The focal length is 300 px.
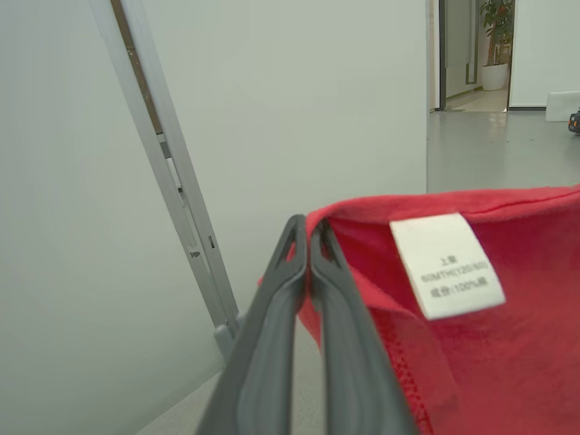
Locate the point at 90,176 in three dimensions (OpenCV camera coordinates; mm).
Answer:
(-388, -80, 572)

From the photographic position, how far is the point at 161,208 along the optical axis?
66.5 cm

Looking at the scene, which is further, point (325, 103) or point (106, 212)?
point (325, 103)

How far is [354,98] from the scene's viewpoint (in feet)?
3.040

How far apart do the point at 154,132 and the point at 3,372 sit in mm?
557

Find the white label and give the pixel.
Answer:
(446,266)

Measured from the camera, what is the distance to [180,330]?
0.762 meters

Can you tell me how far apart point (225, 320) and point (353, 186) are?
0.594 m

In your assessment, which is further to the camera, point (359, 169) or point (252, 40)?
point (359, 169)

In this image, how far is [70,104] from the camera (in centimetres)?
52.4

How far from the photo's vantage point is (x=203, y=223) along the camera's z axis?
732 millimetres

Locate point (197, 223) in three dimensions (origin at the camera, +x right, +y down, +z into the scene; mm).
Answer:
(-224, 13, 723)

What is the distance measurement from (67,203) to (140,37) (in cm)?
35.2

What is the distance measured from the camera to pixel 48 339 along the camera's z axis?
0.594 metres

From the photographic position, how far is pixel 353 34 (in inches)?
34.05

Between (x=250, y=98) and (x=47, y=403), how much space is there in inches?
32.11

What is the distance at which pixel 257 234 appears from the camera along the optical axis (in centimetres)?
83.2

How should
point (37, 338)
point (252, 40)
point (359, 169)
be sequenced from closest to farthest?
point (37, 338)
point (252, 40)
point (359, 169)
